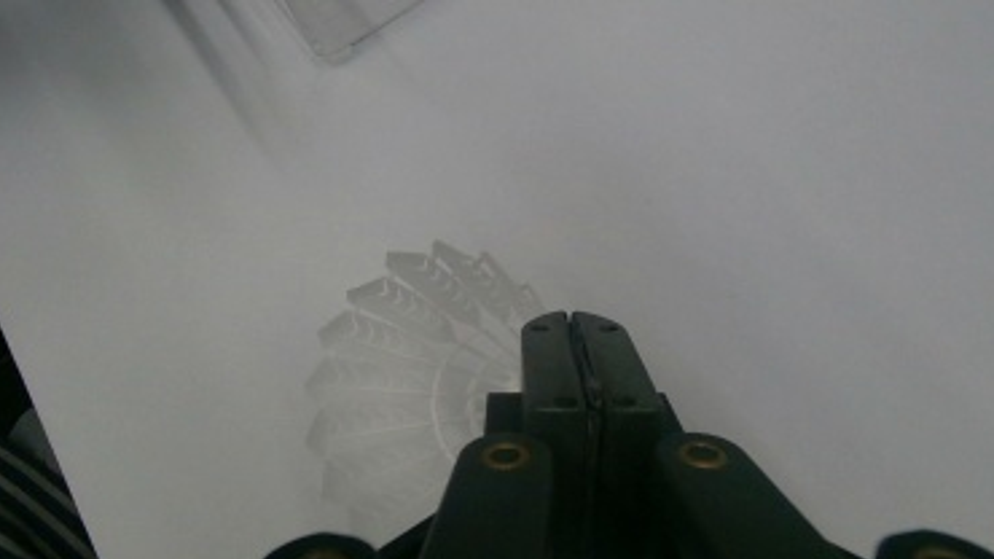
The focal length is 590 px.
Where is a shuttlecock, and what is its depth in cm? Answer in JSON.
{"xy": [396, 391], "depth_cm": 20.6}
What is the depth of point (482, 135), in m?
0.231
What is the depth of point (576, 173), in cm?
22.4
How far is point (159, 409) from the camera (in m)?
0.208
